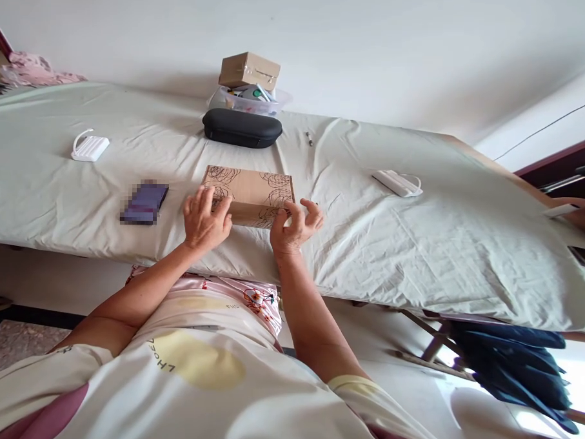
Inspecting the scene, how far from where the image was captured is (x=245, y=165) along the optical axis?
0.68m

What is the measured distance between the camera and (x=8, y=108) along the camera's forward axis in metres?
0.41

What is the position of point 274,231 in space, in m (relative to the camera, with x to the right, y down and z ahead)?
(-0.034, 0.031, 0.420)

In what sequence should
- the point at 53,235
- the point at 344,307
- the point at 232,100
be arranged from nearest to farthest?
1. the point at 53,235
2. the point at 232,100
3. the point at 344,307

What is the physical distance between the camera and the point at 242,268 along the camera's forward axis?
1.371 feet

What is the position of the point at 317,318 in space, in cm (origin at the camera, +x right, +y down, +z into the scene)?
(3.6, 21.3, 38.0)

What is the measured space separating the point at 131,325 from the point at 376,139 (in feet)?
4.32

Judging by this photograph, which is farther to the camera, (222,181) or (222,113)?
(222,113)

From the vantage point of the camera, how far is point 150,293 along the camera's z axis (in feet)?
0.88

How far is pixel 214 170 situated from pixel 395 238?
0.52 meters

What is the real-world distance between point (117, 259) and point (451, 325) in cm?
110.0

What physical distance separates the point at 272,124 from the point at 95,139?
0.60 meters

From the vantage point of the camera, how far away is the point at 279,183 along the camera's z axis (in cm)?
48.6

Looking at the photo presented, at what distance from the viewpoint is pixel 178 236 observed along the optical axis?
0.40 meters

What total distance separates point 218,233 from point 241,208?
0.09 meters

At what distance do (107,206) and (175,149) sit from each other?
0.38 metres

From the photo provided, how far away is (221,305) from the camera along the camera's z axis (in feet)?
1.10

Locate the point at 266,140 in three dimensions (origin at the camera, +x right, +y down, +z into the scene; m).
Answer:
(-0.088, -0.380, 0.762)

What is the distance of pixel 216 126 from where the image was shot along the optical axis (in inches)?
26.23

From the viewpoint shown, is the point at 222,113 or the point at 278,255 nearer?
the point at 278,255

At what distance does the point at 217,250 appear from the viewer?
1.385 feet

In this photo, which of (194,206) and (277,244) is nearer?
(194,206)

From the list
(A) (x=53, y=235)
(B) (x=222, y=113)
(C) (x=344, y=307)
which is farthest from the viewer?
(C) (x=344, y=307)
